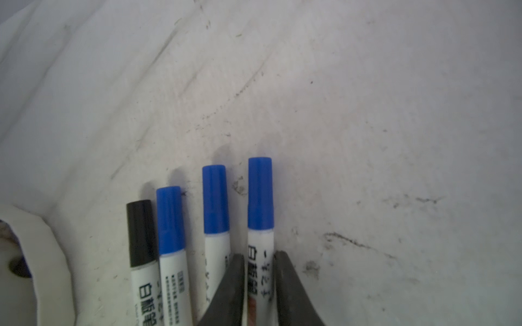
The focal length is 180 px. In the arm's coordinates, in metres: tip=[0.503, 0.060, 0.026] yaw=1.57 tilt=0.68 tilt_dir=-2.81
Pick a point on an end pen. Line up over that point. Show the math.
End pen: at (260, 239)
Spot straight below the gripper: (255, 262)
Error right in the picture ≈ 0.004 m
Error up in the picture ≈ 0.012 m
Picture right, in the arm's axes = (cos(yaw), sin(yaw)) = (cos(1.57), sin(1.57)) = (0.001, 1.000)
Picture up, in the arm's axes = (-sin(yaw), cos(yaw)) = (-1.000, 0.001)
Move = error right * picture right + error up * picture up = 0.004 * (0.001, 1.000) + 0.012 * (-1.000, 0.001) = (-0.012, 0.004) m
Target = tip + move = (0.503, 0.060) + (-0.012, 0.004) = (0.491, 0.064) m
Distance to move = sqrt((-0.012)^2 + 0.004^2) = 0.013 m
Lined up already (within 0.02 m)? 0.013 < 0.02, so yes
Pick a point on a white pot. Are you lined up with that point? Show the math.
White pot: at (42, 254)
Spot straight below the gripper: (255, 262)
Error right in the picture ≈ -0.138 m
Error up in the picture ≈ -0.003 m
Picture right, in the arm's axes = (cos(yaw), sin(yaw)) = (cos(1.57), sin(1.57)) = (0.001, 1.000)
Picture up, in the arm's axes = (-sin(yaw), cos(yaw)) = (-1.000, 0.001)
Move = error right * picture right + error up * picture up = -0.138 * (0.001, 1.000) + (-0.003) * (-1.000, 0.001) = (0.003, -0.138) m
Target = tip + move = (0.503, 0.060) + (0.003, -0.138) = (0.506, -0.078) m
Distance to move = sqrt(0.003^2 + (-0.138)^2) = 0.138 m
Lined up (within 0.02 m)? 0.138 >= 0.02, so no
